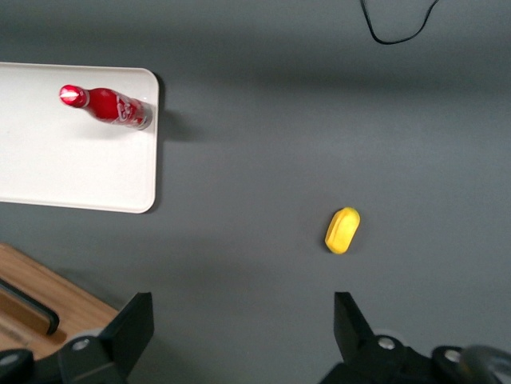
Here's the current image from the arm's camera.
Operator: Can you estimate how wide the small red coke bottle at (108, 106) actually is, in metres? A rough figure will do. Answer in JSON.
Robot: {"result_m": 0.05}
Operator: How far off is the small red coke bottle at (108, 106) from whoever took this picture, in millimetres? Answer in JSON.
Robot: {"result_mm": 445}
